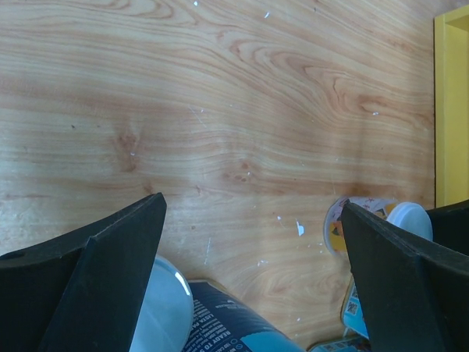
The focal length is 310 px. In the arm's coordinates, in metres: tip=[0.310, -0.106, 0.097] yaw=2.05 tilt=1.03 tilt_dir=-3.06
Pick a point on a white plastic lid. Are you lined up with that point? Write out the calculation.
White plastic lid: at (409, 215)
Where the gripper would land, going straight down: (187, 195)
Error right in the image ≈ 0.166 m
Error up in the image ≈ -0.015 m
Image right, in the arm's axes = (cos(yaw), sin(yaw)) = (cos(2.05), sin(2.05)) = (-0.461, 0.887)
Image up, in the arm's axes = (-sin(yaw), cos(yaw)) = (-0.887, -0.461)
Move = error right · image right + error up · image up = 0.166 · (-0.461, 0.887) + (-0.015) · (-0.887, -0.461) = (-0.063, 0.154) m
New position = tip + move = (0.310, -0.106) + (-0.063, 0.154) = (0.247, 0.048) m
Length of the move = √((-0.063)² + 0.154²) = 0.166 m
Lined up (within 0.02 m)? 0.166 ≥ 0.02, so no
